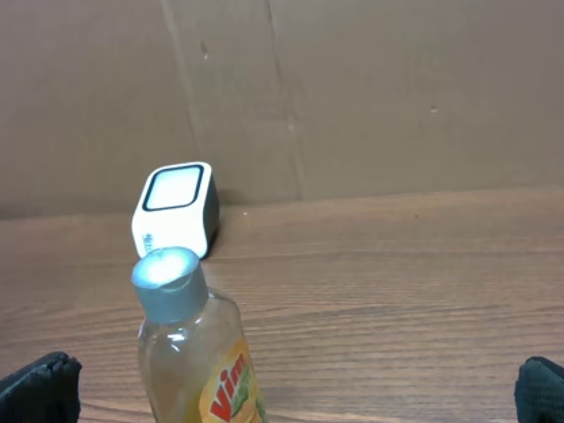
<question>Can you tell how far the surface at (487,85) is from the camera in centimetres? No need to be exact.</question>
<answer>approx. 53 centimetres</answer>
<question>The surface at (268,287) and the surface at (129,395): which of them is farther from the lens?</question>
<answer>the surface at (268,287)</answer>
<question>Determine the additional camera distance of the surface at (479,97) over the surface at (495,304). (Unit: centimetres) No need to be exact.</question>
<answer>approx. 16 centimetres</answer>
<question>Give the depth of the surface at (307,58) relative to the camera. (Unit: centimetres) No need to be exact.</question>
<answer>approx. 57 centimetres</answer>
<question>I'd like to know the distance between the surface at (268,287) and the surface at (479,97). (Unit: centimetres) No need to be exact.</question>
<answer>approx. 35 centimetres</answer>
<question>Q: distance between the surface at (495,304) and the surface at (129,395) in centimetres? No need to be exact.</question>
<answer>approx. 32 centimetres</answer>
